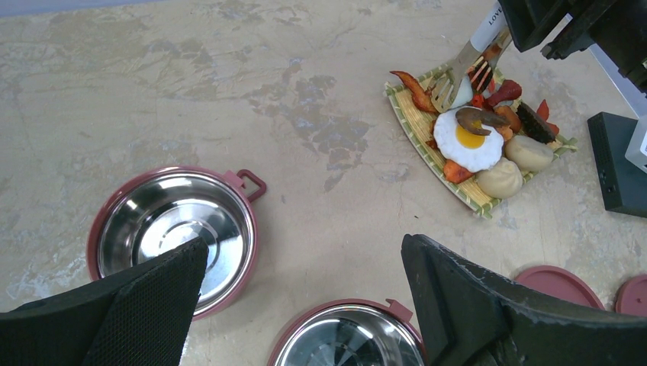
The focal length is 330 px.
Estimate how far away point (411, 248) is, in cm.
13.6
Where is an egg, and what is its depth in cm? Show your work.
Location: (472, 150)
Edges: (435, 125), (500, 159)
Size in pixels = √((500 − 435)² + (159 − 125)²) = 73 px
Physical size ≈ 9.2 cm
Distance = focal length × physical size ÷ size in pixels = 330 × 9.2 ÷ 73 = 41.6 cm
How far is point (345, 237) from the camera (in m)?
0.390
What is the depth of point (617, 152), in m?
0.489
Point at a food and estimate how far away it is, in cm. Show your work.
Location: (529, 152)
Edges: (506, 145), (548, 163)
Size in pixels = √((548 − 506)² + (163 − 145)²) = 46 px
Physical size ≈ 5.8 cm
Distance = focal length × physical size ÷ size in pixels = 330 × 5.8 ÷ 46 = 41.6 cm
